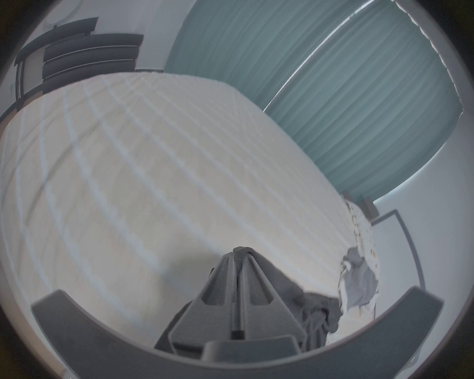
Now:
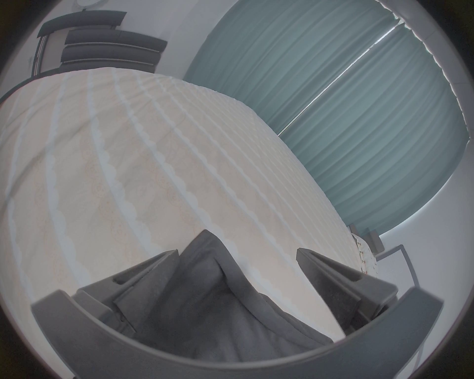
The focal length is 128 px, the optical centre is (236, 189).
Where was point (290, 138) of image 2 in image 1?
[277, 110]
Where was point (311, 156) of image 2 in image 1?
[299, 126]
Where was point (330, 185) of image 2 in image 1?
[320, 153]
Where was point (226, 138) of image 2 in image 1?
[206, 117]
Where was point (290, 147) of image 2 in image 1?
[277, 121]
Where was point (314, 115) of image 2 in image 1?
[298, 86]
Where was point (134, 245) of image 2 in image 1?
[145, 189]
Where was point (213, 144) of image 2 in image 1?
[195, 124]
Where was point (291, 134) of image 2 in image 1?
[278, 107]
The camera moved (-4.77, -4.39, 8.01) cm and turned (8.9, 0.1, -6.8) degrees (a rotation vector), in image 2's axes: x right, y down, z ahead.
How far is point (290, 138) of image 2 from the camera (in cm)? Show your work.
Same point in image 1: (277, 110)
Lens distortion: too large to triangulate
Estimated depth ≈ 118.7 cm
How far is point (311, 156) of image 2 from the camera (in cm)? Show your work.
Same point in image 1: (299, 126)
Lens distortion: too large to triangulate
Estimated depth ≈ 115.4 cm
